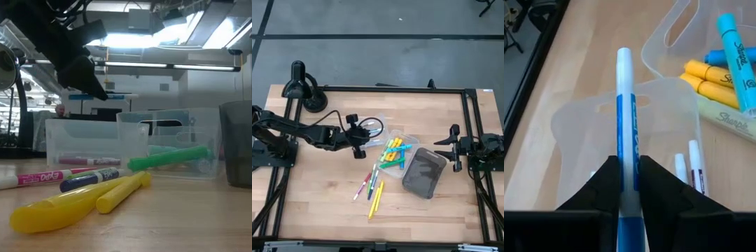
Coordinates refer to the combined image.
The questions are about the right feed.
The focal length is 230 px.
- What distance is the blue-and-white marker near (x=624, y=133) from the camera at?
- 10.8 centimetres.
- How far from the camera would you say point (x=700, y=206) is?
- 6.3 centimetres.
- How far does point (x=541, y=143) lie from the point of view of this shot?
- 33.6 centimetres.
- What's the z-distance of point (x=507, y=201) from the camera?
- 31.4 centimetres.
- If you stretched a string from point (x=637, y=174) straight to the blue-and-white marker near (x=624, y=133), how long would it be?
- 2.1 centimetres.
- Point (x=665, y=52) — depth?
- 24.0 centimetres.
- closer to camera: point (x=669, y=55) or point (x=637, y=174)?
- Point (x=637, y=174).
